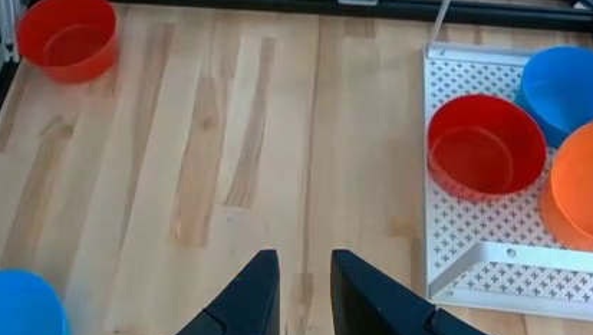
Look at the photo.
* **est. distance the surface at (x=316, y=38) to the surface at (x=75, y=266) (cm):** 39.4
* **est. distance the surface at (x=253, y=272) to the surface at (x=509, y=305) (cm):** 43.5
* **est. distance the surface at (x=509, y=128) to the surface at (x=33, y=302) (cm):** 51.9
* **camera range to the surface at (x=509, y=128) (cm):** 52.2
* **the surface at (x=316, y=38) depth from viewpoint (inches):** 24.0
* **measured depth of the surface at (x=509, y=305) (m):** 0.454
